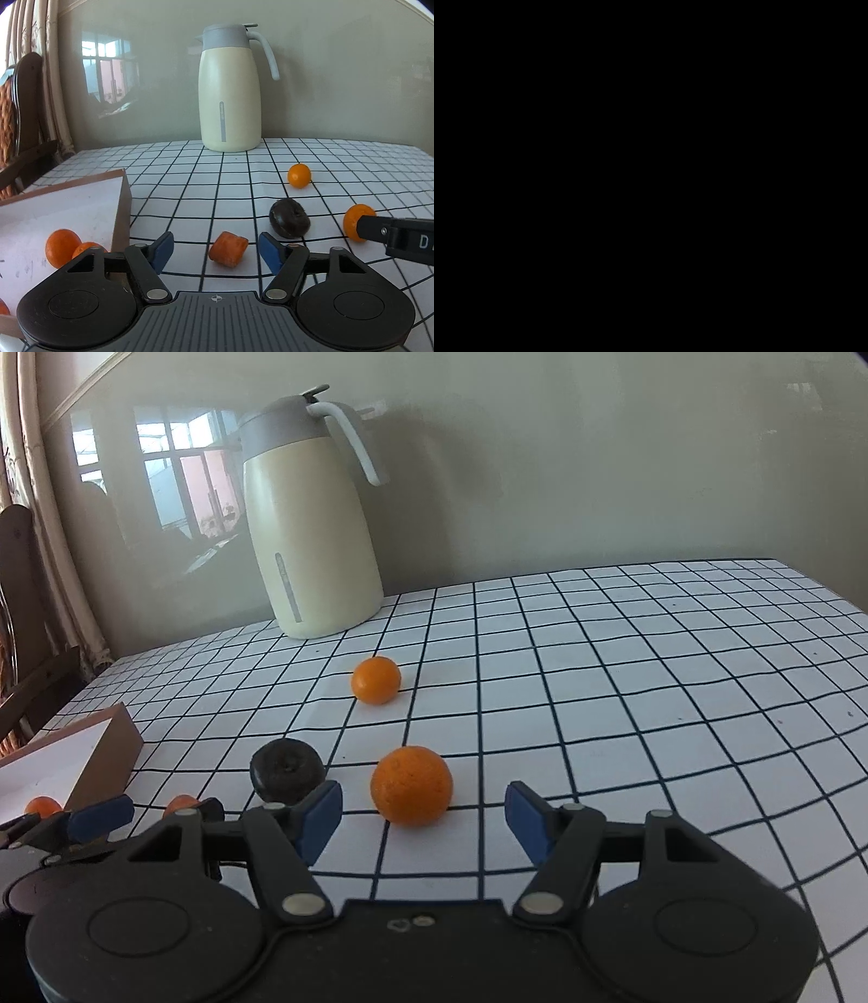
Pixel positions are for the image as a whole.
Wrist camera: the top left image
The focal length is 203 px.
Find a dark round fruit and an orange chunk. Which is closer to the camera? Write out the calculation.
Dark round fruit: pixel (289, 222), depth ~ 17.7 cm
Orange chunk: pixel (228, 251), depth ~ 15.5 cm
Depths: 15.5 < 17.7
Closer: orange chunk
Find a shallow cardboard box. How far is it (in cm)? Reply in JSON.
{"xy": [119, 216], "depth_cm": 17.5}
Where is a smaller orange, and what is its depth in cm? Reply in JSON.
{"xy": [299, 175], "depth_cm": 25.9}
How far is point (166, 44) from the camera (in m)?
0.430
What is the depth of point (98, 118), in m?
0.539
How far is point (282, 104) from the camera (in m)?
0.480
